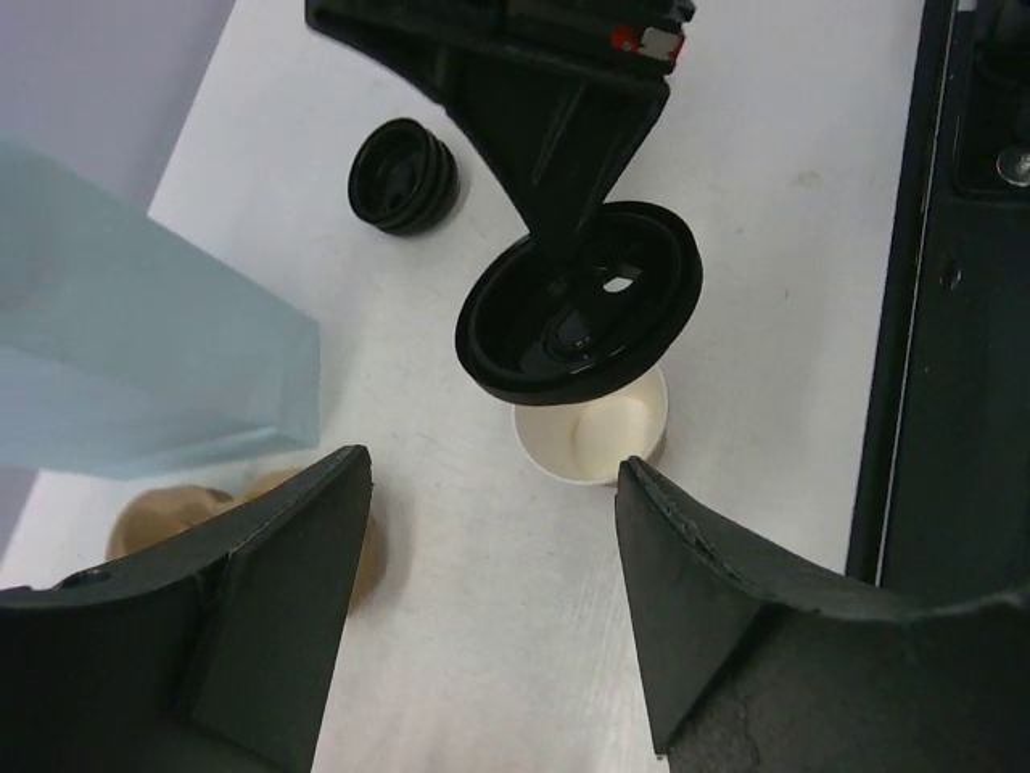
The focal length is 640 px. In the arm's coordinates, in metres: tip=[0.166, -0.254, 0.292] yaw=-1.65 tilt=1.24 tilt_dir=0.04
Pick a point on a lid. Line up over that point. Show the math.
Lid: at (556, 330)
Where the gripper would land: (655, 558)
Gap right in the picture ≈ -0.004 m
Gap up in the picture ≈ 0.067 m
Picture right, in the arm's axes = (cos(yaw), sin(yaw)) = (cos(-1.65), sin(-1.65)) = (-0.079, -0.997)
Picture up, in the arm's axes = (-sin(yaw), cos(yaw)) = (0.997, -0.079)
Move = gap right * picture right + gap up * picture up = -0.004 * (-0.079, -0.997) + 0.067 * (0.997, -0.079) = (0.067, -0.001) m
Goal = tip + move = (0.166, -0.254) + (0.067, -0.001) = (0.233, -0.255) m
Length of the move = sqrt(0.067^2 + (-0.001)^2) = 0.067 m
Lined up already (within 0.02 m)? 0.067 >= 0.02, so no
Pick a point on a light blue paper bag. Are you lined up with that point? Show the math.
Light blue paper bag: at (148, 361)
Where the gripper would land: (655, 558)
Gap right in the picture ≈ -0.264 m
Gap up in the picture ≈ 0.102 m
Picture right, in the arm's axes = (cos(yaw), sin(yaw)) = (cos(-1.65), sin(-1.65)) = (-0.079, -0.997)
Picture up, in the arm's axes = (-sin(yaw), cos(yaw)) = (0.997, -0.079)
Move = gap right * picture right + gap up * picture up = -0.264 * (-0.079, -0.997) + 0.102 * (0.997, -0.079) = (0.123, 0.255) m
Goal = tip + move = (0.166, -0.254) + (0.123, 0.255) = (0.289, 0.001) m
Length of the move = sqrt(0.123^2 + 0.255^2) = 0.283 m
Lined up (within 0.02 m)? 0.283 >= 0.02, so no
